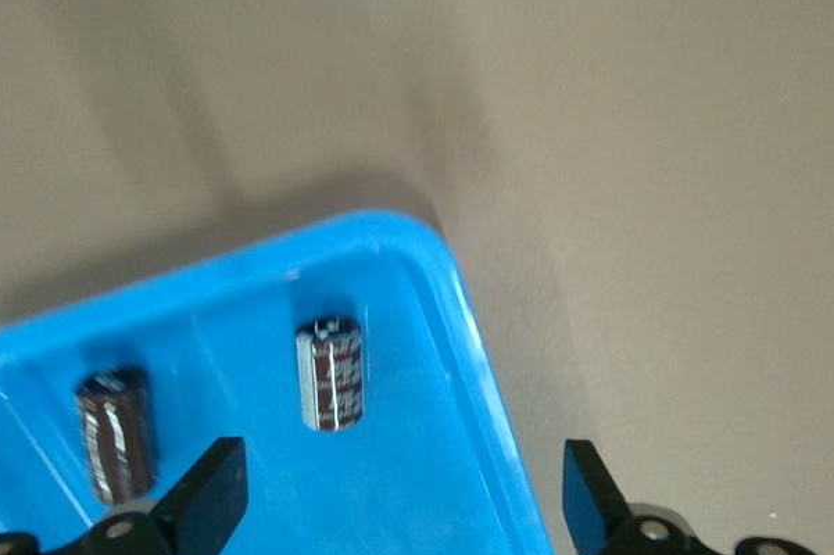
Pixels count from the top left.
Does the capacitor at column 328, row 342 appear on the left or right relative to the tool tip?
I'd say left.
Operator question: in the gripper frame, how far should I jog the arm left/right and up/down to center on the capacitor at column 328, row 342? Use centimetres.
Move the gripper 3.9cm to the left and 2.1cm up.
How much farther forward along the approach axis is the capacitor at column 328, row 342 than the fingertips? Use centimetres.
7.9cm or so.
